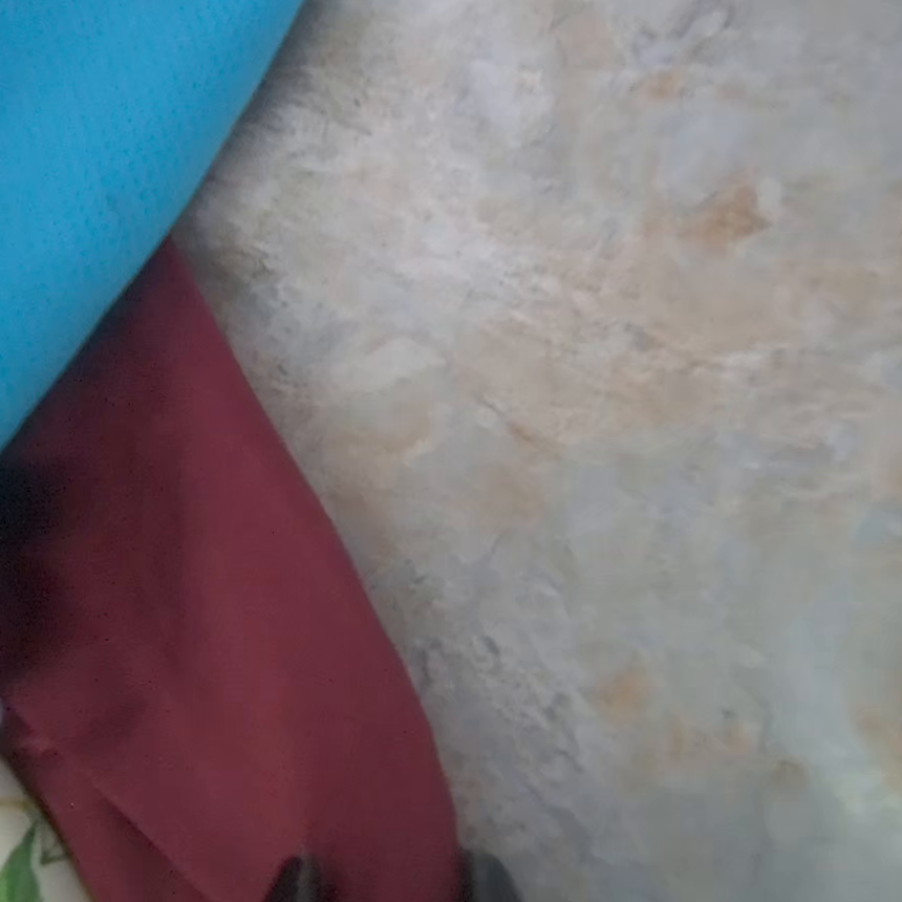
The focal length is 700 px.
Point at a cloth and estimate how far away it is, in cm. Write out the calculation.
Position in the image: (201, 627)
Edges: (54, 826), (389, 638)
Apparent size = √((389 - 54)² + (826 - 638)²) = 384 px
True size ≈ 5.8 cm
Distance = focal length · true size / apparent size = 700 · 5.8 / 384 = 10.6 cm
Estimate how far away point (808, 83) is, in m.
0.087
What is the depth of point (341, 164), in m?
0.106
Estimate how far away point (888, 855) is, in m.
0.085
